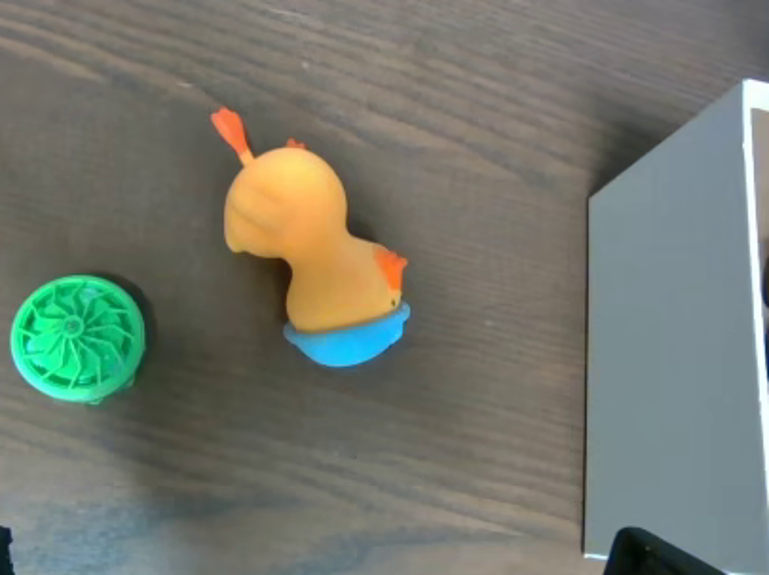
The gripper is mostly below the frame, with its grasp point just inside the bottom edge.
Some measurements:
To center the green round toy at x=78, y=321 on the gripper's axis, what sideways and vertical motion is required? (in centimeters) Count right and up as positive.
[-8.7, -2.8]

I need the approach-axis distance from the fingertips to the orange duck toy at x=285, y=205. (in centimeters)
17.9

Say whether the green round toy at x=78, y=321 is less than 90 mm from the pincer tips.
no

